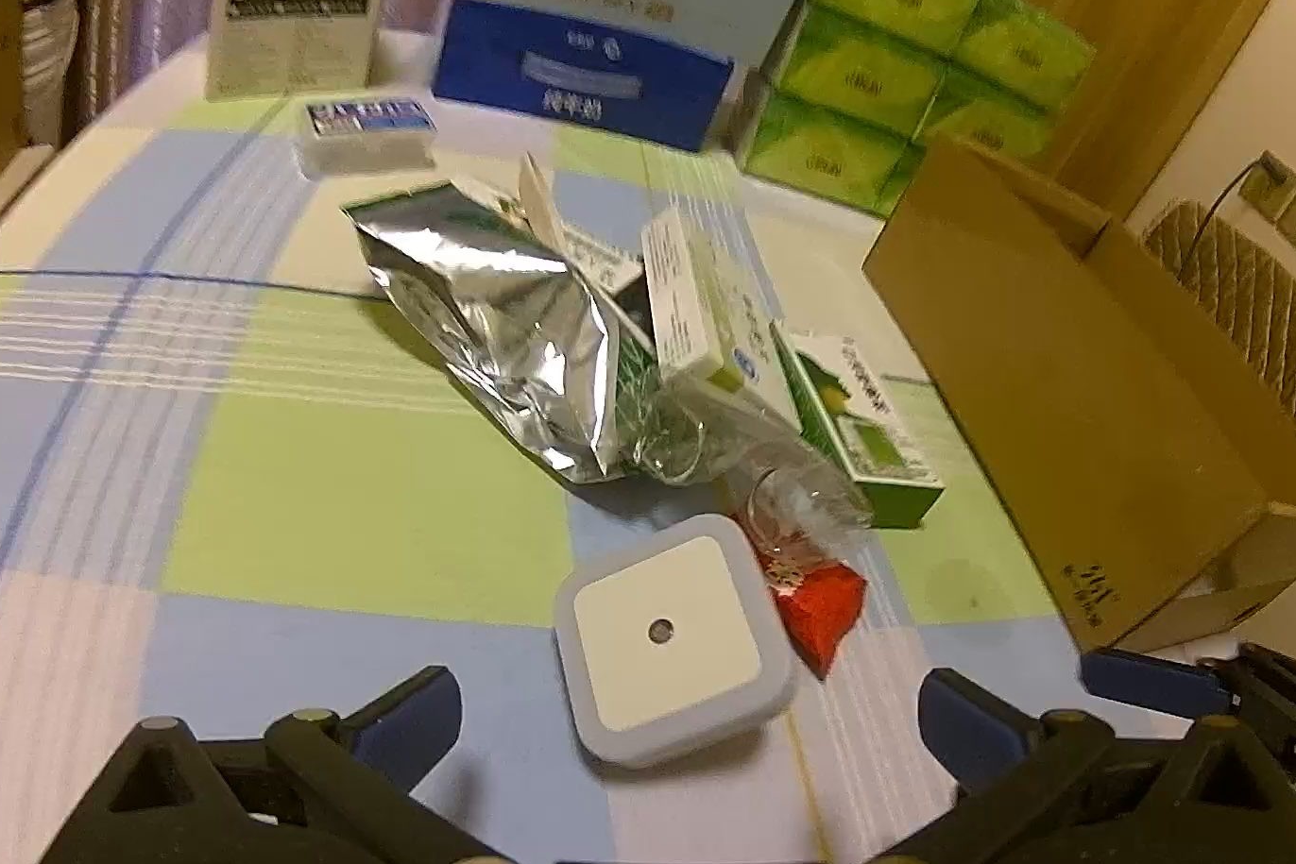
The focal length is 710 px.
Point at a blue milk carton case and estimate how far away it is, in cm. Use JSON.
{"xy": [563, 68], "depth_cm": 47.0}
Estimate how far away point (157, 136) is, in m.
0.326
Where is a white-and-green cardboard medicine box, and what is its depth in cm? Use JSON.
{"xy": [846, 413], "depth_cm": 32.9}
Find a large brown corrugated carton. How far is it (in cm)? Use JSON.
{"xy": [1167, 499], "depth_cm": 27.8}
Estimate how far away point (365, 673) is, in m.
0.199
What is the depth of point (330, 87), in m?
0.423
